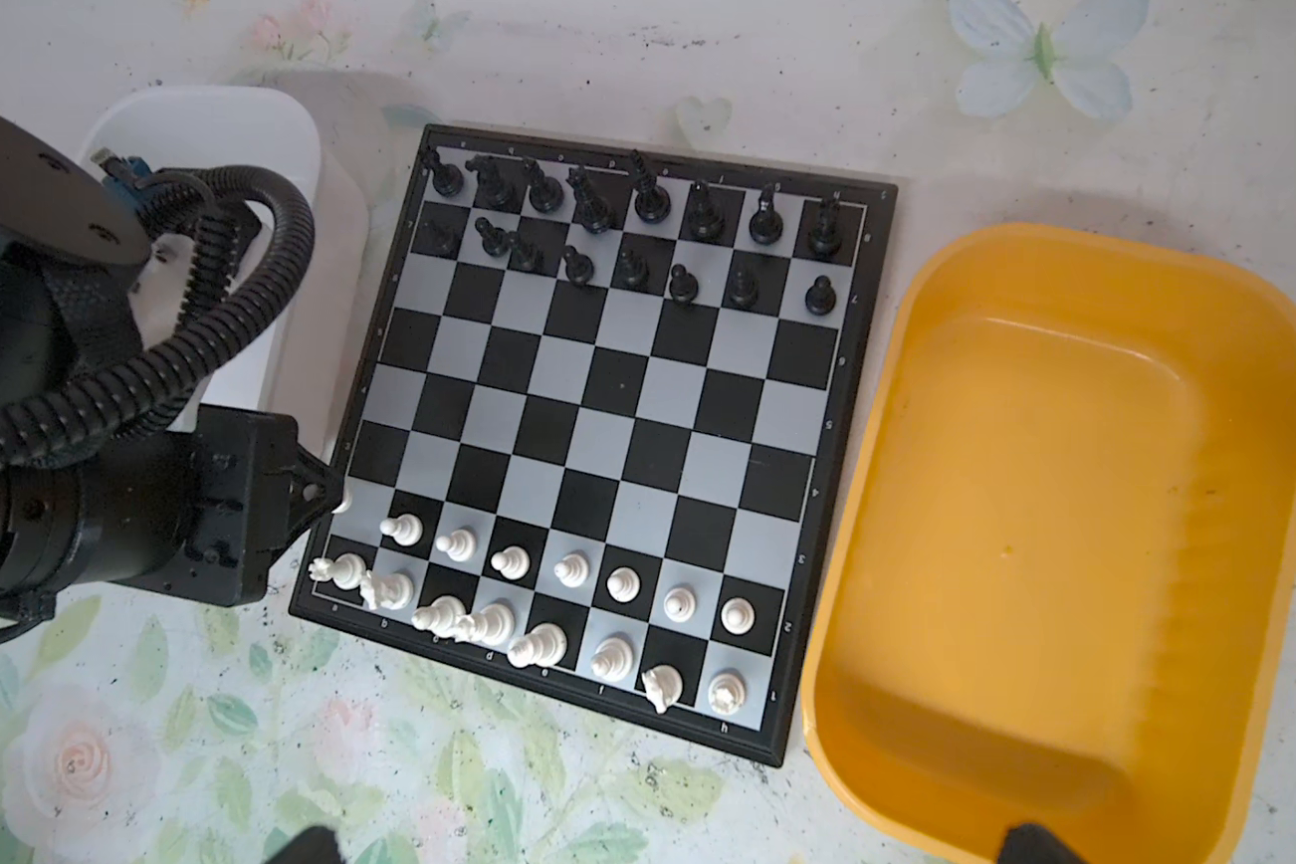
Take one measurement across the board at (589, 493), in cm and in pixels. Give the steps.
Actual size ≈ 28.4 cm
Opposite edges: (534, 691), (685, 156)
Size in pixels = sqrt((685 - 534)^2 + (691 - 156)^2) = 556 px
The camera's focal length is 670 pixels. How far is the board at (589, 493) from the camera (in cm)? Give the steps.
Distance = focal length * actual size / size in pixels = 670 * 28.4 / 556 = 34.2 cm
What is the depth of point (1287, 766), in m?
0.299
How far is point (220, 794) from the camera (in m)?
0.387
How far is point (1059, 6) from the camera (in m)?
0.369
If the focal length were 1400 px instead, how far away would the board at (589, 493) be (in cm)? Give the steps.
Distance = focal length * actual size / size in pixels = 1400 * 28.4 / 556 = 71.5 cm
